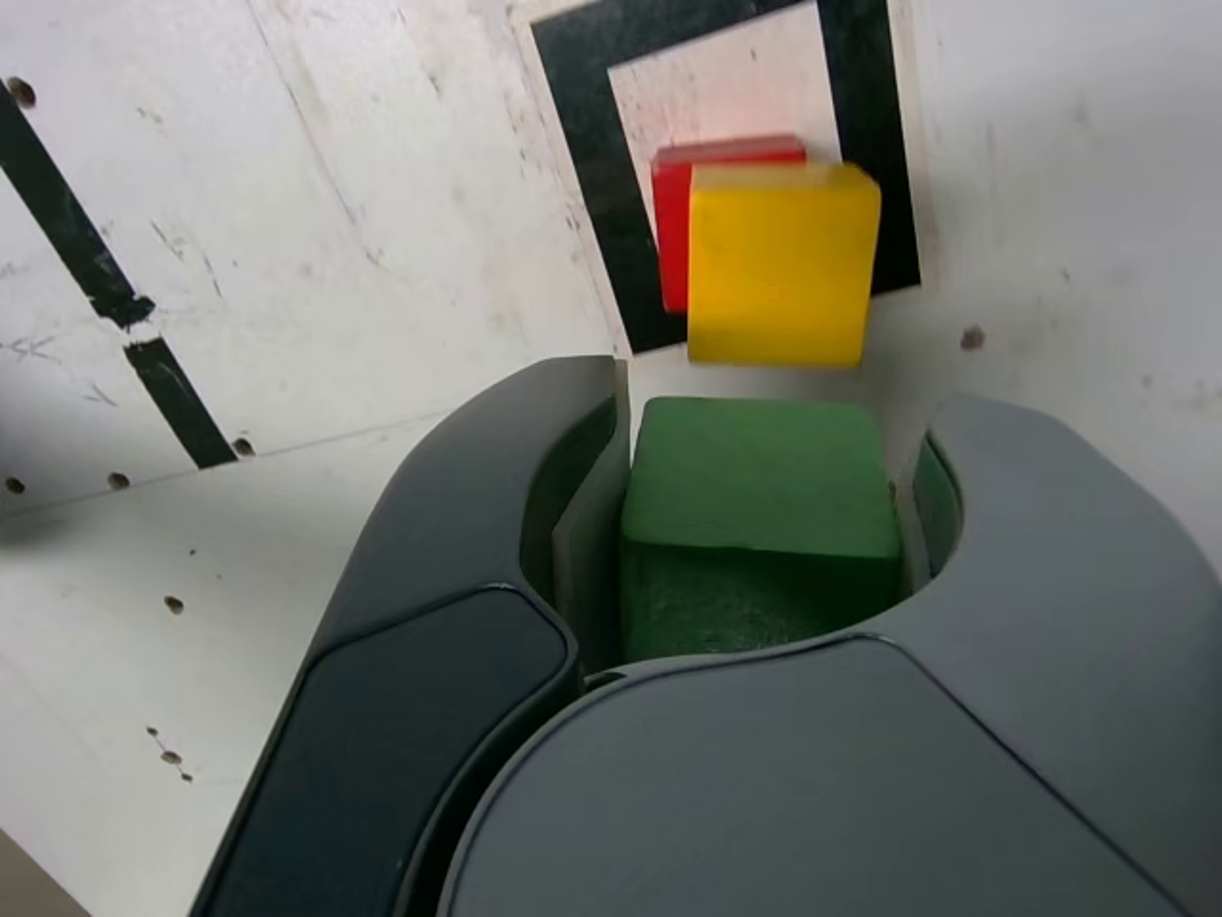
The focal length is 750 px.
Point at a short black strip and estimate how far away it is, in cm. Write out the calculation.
Pixel: (149, 358)
Edge pixels: (142, 343), (216, 464)
Apparent size = √((216 - 142)² + (464 - 343)²) = 142 px
True size ≈ 5.4 cm
Distance = focal length · true size / apparent size = 750 · 5.4 / 142 = 28.5 cm
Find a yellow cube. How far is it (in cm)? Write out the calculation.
Pixel: (783, 234)
Edge pixels: (782, 363), (785, 166)
Apparent size = √((785 - 782)² + (363 - 166)²) = 197 px
True size ≈ 4.6 cm
Distance = focal length · true size / apparent size = 750 · 4.6 / 197 = 17.5 cm
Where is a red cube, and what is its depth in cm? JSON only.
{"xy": [783, 148], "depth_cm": 19.5}
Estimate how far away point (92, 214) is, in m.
0.260
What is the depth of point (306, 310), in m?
0.269
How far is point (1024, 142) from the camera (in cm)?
21.5
